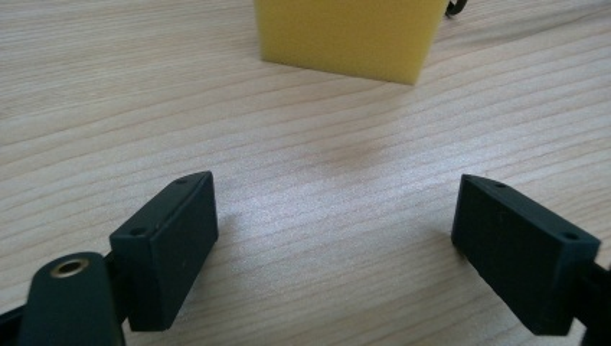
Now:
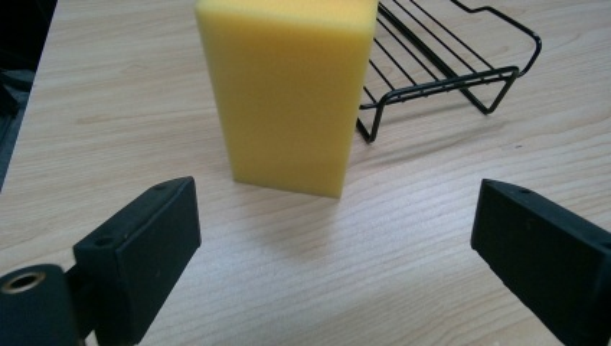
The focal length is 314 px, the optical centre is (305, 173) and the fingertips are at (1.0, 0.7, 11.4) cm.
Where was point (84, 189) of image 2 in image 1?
[54, 67]
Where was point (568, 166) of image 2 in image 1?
out of view
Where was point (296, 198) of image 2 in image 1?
[351, 83]
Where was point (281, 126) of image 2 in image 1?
out of view
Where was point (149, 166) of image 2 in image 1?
[143, 40]
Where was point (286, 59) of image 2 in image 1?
out of view
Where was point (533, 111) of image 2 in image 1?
out of view
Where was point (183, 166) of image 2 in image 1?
[191, 41]
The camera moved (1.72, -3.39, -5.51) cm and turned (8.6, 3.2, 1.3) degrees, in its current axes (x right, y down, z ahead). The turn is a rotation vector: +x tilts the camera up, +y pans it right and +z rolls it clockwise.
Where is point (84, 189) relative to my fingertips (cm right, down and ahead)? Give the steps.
Match in image 1: (54, 67)
Lens distortion: small
Corrected for the turn = (54, 67) rotated by (-8.6, -3.2, -1.3) degrees = (32, 120)
Shift in y = 120 − 189 = -69 px
Pixels from centre = 120 − 173 = -53 px
Depth = (focal length × move down − pixels from centre × move ahead) ÷ shift = (314 × (-3.39) − (-53) × (-5.51)) ÷ (-69) = (-1064.46 − 292.03) ÷ (-69) = -1356.49 ÷ (-69) = 19.7 cm
Right of the camera ≈ -14.1 cm
Down from the camera ≈ 1.0 cm
From the fingertips = (right, down, depth) − fingertips = (-14.1, 1.0, 19.7) − (1.0, 0.7, 11.4) = (-15.1, 0.3, 8.3) cm
Would the fingertips close on that exact spot? no
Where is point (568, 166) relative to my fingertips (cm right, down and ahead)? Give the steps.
Match in image 1: out of view, so can't triangulate
Depth ≈ 22.1 cm
Right of the camera ≈ 18.7 cm
Down from the camera ≈ -0.5 cm
From the fingertips = (right, down, depth) − fingertips = (18.7, -0.5, 22.1) − (1.0, 0.7, 11.4) = (17.7, -1.2, 10.7) cm
Would the fingertips close on that exact spot? no
